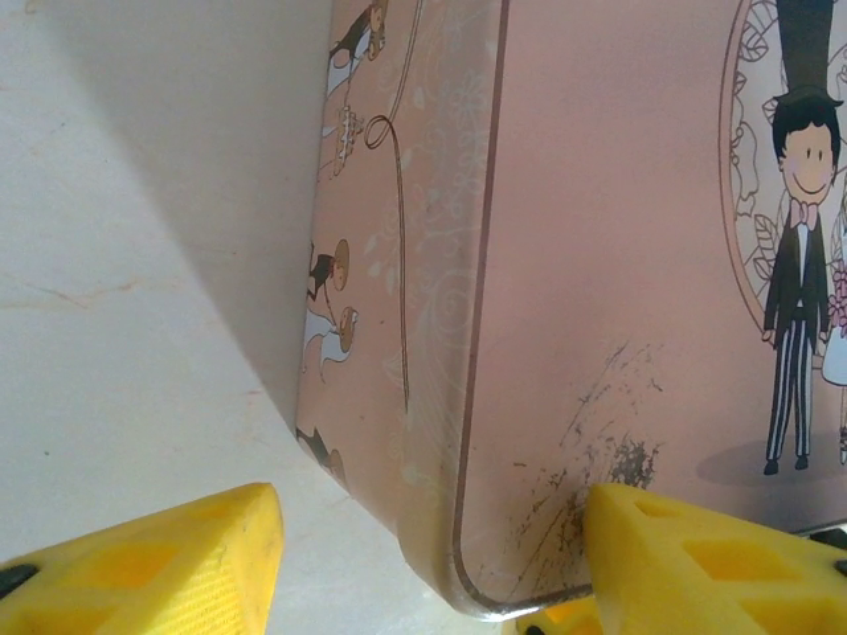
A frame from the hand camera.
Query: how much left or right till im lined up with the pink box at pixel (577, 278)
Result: It's 0.025m to the right.
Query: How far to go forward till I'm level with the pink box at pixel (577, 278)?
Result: Approximately 0.016m.
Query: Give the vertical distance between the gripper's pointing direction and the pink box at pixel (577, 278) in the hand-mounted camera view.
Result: Estimate: 0.039m up.
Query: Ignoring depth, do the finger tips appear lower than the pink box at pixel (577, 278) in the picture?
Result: Yes.
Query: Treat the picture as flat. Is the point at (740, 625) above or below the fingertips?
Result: The point at (740, 625) appears below the fingertips in the picture.
